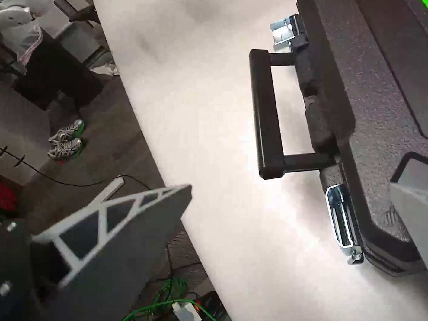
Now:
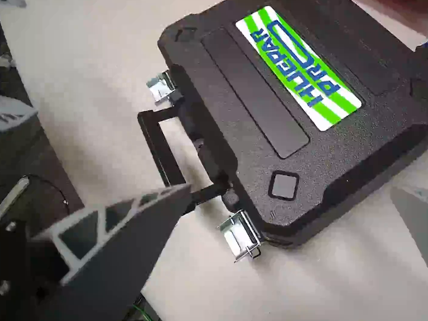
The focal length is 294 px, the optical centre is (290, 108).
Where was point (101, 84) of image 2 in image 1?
[203, 70]
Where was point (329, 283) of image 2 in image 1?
out of view
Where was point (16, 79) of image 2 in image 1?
[118, 86]
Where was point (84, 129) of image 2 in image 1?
[182, 118]
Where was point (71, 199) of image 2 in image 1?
hidden
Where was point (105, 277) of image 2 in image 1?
on the gripper
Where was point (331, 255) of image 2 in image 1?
out of view
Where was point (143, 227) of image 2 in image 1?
on the gripper
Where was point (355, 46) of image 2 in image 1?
out of view
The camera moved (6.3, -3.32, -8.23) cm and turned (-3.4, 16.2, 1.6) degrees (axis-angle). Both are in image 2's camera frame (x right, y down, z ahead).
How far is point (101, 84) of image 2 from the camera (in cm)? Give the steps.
In image 1: (203, 70)
Lens distortion: too large to triangulate
Depth ≈ 43.4 cm
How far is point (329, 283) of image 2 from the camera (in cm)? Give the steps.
In image 1: out of view, so can't triangulate
Depth ≈ 27.8 cm
